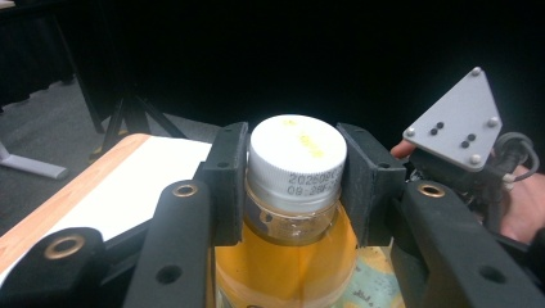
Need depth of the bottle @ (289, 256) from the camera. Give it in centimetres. approximately 9.3cm
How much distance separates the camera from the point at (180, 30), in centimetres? approximately 112.6cm
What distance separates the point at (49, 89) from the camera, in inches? approximately 81.9in
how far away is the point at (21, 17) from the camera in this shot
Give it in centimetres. approximately 88.5cm
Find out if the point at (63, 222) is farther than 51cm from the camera no
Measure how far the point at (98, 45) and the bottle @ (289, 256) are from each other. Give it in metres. approximately 1.393m
